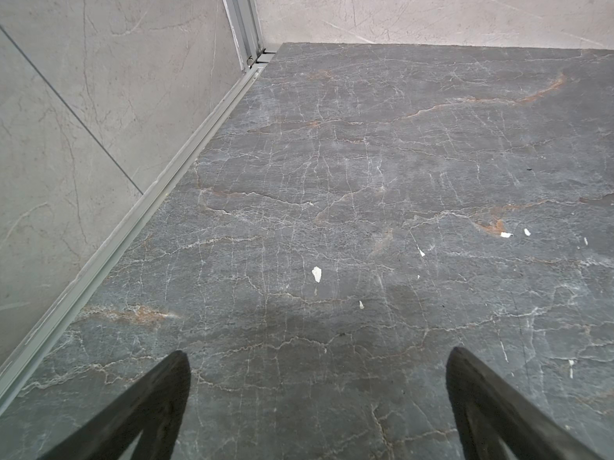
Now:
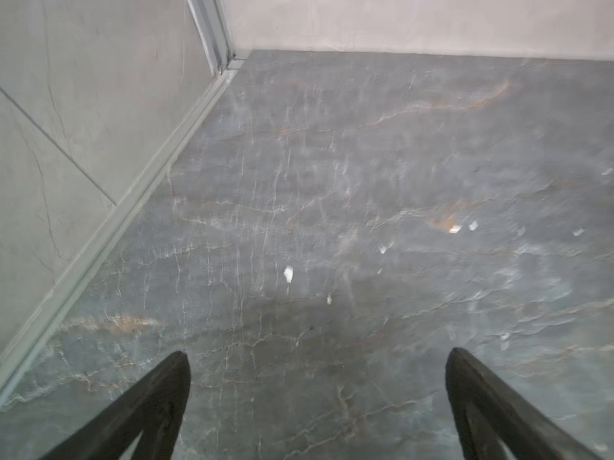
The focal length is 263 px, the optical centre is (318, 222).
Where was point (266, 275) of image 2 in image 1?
[293, 273]
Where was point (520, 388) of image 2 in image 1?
[594, 426]
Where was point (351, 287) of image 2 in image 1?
[386, 292]
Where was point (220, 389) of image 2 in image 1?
[240, 393]
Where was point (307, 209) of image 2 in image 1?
[338, 204]
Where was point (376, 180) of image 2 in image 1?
[414, 177]
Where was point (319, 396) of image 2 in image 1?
[349, 412]
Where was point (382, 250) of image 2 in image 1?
[422, 253]
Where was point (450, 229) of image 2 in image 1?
[501, 233]
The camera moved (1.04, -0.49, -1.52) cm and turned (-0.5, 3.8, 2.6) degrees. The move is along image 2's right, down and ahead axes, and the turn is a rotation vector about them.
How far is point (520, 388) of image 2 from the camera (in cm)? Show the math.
Match in image 1: (594, 426)
Lens distortion: small, but non-square pixels can throw off triangulation
Estimated depth ≈ 14.2 cm
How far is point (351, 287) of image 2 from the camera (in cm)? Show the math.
Match in image 1: (386, 292)
Lens distortion: small
Corrected for the turn = (386, 292) rotated by (0.5, -3.8, -2.6) degrees = (371, 286)
Shift in x = 371 - 351 = 20 px
Pixels from centre = 371 - 318 = 53 px
Depth = (focal length × move right - pixels from centre × move ahead) / shift = (263 × 1.04 - 53 × (-1.52)) / 20 = (273.52 - (-80.56)) / 20 = 354.08 / 20 = 17.7 cm
